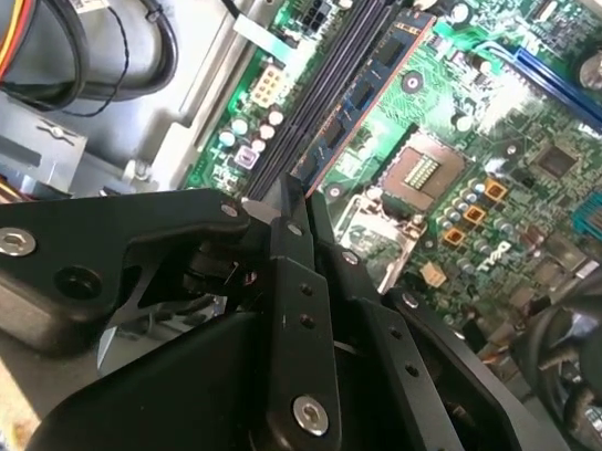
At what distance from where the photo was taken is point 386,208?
0.893 ft

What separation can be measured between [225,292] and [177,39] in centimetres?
17.1

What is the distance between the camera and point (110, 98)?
22.4 centimetres

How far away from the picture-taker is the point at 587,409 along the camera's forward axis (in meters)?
0.22

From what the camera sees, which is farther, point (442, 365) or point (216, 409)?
point (442, 365)

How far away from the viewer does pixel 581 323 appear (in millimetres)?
242

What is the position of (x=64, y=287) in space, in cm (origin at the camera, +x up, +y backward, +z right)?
(-1.0, -6.6, -3.7)

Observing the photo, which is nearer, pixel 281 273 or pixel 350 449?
pixel 350 449

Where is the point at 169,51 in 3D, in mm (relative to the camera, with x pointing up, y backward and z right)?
(91, -224, -69)

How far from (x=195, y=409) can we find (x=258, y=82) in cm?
18.6

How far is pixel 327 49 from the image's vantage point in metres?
0.22

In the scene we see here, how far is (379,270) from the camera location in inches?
11.46

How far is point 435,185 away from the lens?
10.44 inches

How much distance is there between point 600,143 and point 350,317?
0.24 metres

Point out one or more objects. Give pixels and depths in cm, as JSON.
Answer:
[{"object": "green motherboard", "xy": [458, 74], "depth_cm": 23.5}, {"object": "ram", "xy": [374, 91], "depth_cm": 15.1}]

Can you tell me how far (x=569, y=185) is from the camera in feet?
0.90

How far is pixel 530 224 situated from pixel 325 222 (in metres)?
0.20

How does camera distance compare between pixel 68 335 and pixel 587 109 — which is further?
pixel 587 109
